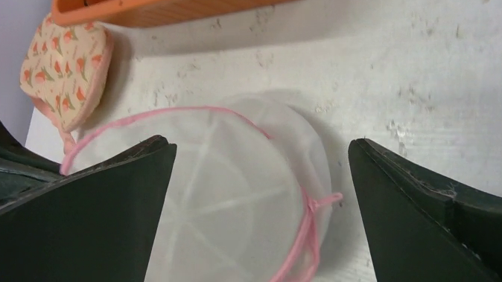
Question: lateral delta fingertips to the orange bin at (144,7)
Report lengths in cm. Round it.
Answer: Left 11 cm

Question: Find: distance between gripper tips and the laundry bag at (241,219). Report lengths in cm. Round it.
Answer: 8 cm

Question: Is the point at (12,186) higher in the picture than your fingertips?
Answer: No

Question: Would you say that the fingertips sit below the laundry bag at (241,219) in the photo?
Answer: No

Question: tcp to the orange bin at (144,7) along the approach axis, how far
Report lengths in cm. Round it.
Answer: 18 cm

